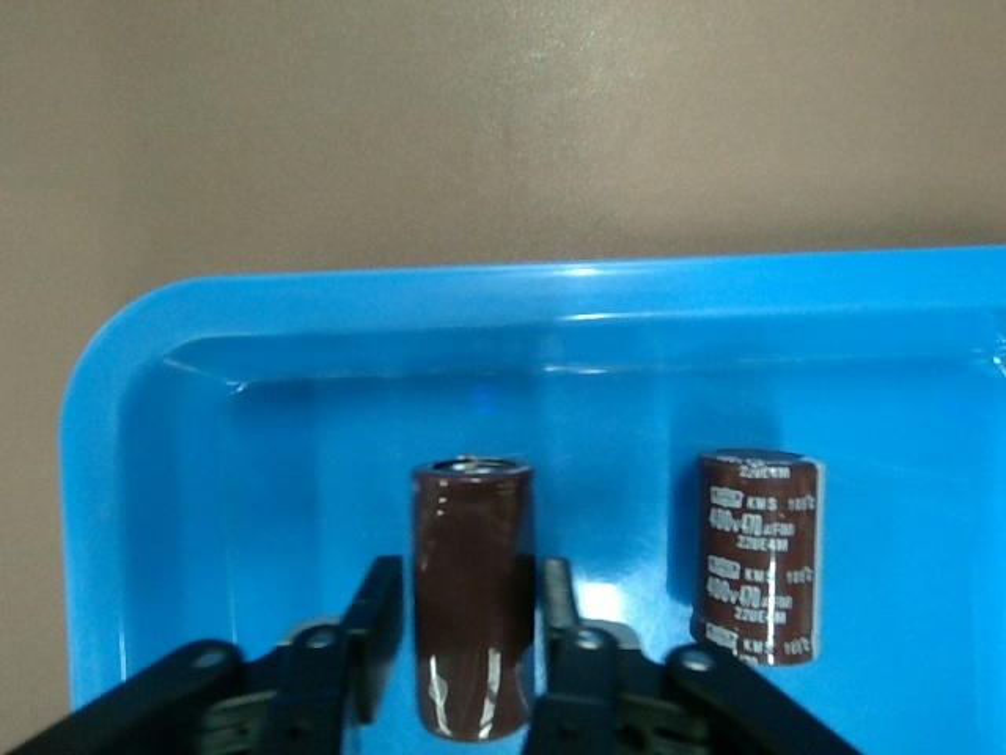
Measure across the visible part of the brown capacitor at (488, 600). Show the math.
Actual size ≈ 2.8 cm
Edges: (414, 600), (535, 600)
Apparent size = 535 − 414 = 121 px
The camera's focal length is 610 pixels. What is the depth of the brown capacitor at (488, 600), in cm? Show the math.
Depth = focal length × actual size ÷ apparent size = 610 × 2.8 ÷ 121 = 14.1 cm
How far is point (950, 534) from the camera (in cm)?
16.4
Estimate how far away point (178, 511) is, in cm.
15.0
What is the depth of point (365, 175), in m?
0.164
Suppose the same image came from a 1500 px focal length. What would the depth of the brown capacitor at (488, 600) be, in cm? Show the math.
Depth = focal length × actual size ÷ apparent size = 1500 × 2.8 ÷ 121 = 34.7 cm
